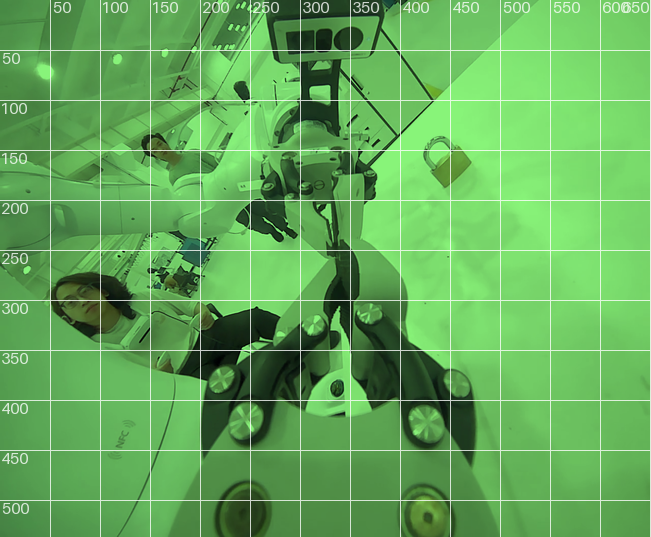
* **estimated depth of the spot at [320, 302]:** 9.8 cm
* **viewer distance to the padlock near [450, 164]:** 31.1 cm
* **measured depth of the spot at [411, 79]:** 182.2 cm
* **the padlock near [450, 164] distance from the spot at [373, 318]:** 30.3 cm
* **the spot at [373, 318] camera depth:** 7.9 cm
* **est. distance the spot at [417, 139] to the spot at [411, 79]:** 182.7 cm
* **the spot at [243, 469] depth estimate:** 4.9 cm
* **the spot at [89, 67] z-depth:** 296.3 cm
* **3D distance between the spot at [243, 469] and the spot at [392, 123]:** 222.4 cm
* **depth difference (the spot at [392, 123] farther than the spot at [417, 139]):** 146.2 cm
